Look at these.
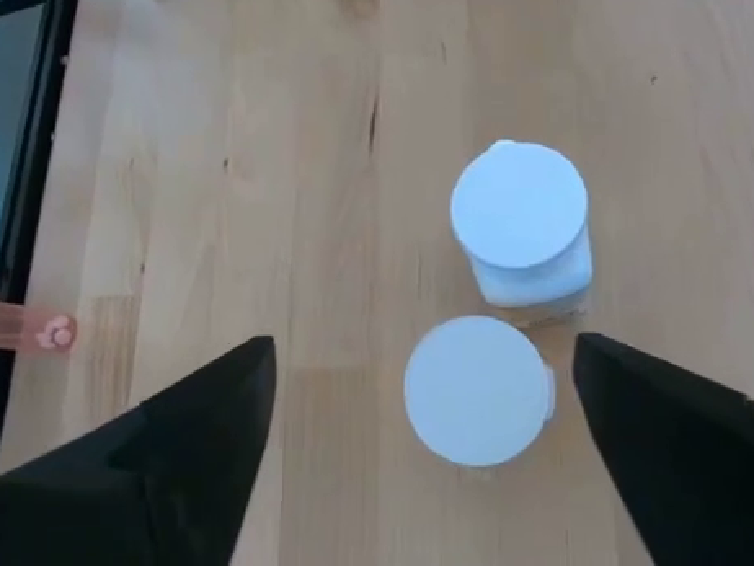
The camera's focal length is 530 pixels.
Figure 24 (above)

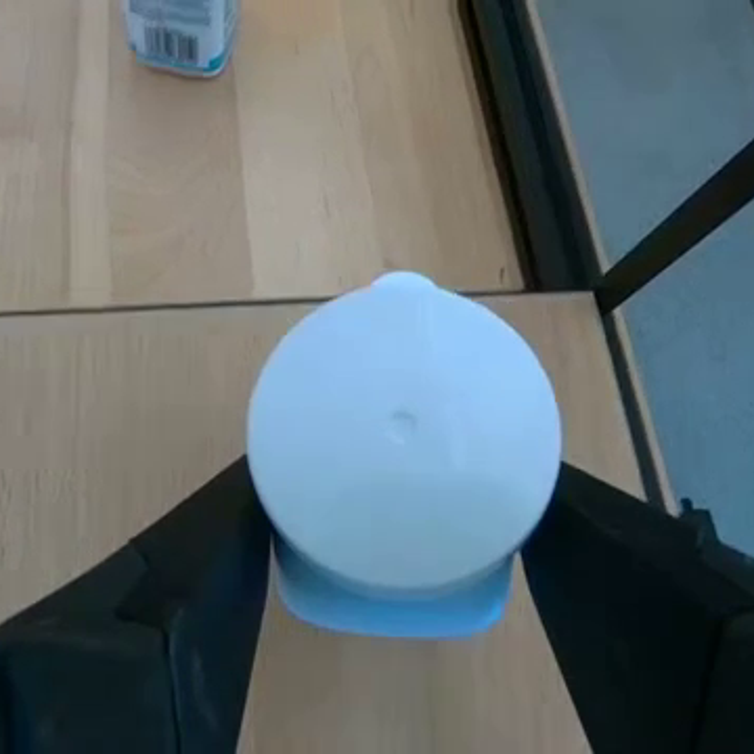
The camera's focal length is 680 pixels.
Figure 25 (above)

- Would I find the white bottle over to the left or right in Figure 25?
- left
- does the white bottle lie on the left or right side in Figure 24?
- right
